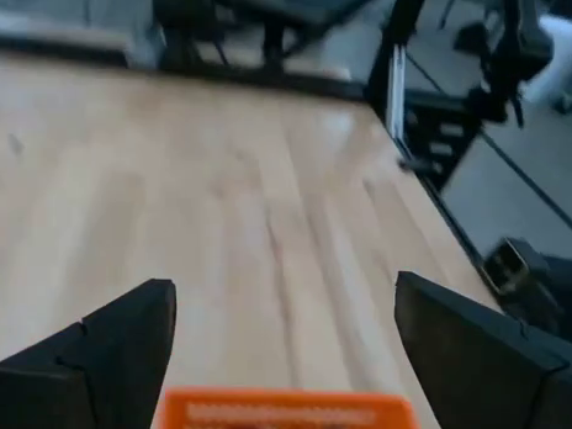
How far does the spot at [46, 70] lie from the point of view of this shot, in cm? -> 57.8 cm.
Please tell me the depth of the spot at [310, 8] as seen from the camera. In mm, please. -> 941 mm.
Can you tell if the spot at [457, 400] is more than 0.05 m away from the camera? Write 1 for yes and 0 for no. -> 1
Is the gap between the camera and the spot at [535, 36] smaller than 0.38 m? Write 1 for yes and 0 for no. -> 0
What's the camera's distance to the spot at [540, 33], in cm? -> 69.7 cm.
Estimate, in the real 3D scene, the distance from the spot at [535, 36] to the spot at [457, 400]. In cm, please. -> 79.1 cm.
